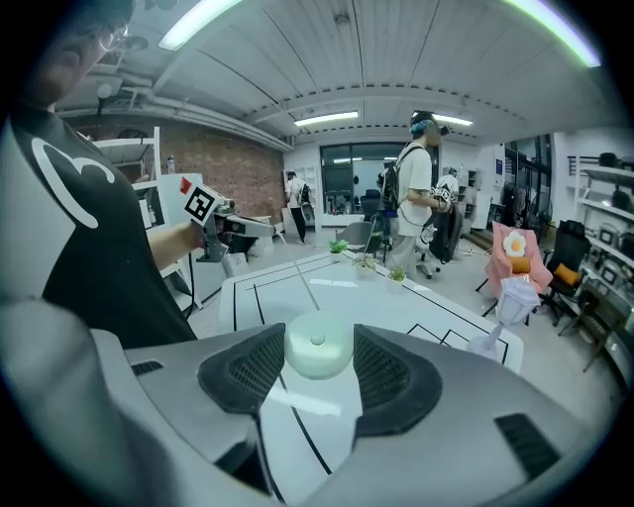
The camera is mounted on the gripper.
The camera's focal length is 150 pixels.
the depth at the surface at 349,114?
Roughly 84.8 in.
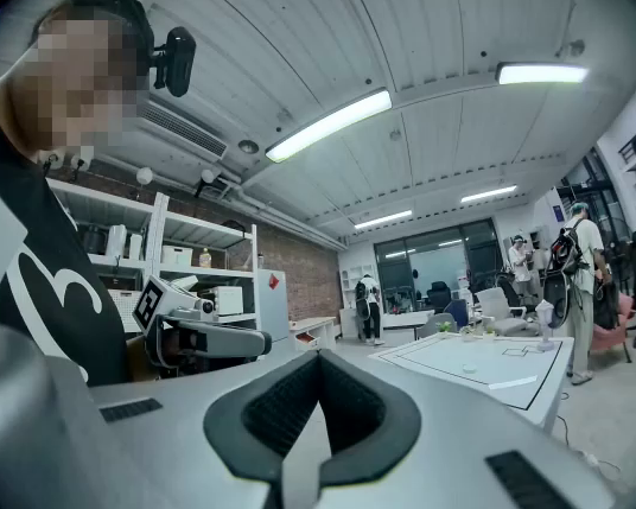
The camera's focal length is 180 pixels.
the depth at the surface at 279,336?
Roughly 81.4 in.
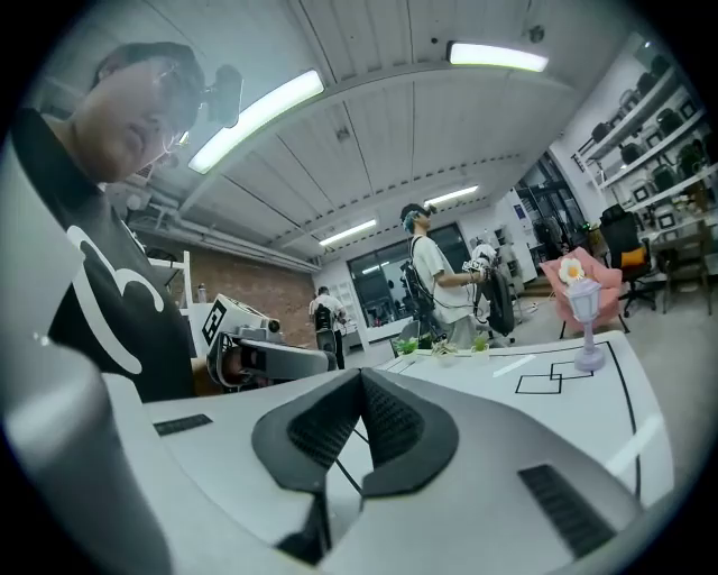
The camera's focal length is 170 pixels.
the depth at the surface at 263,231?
Roughly 115.1 in.
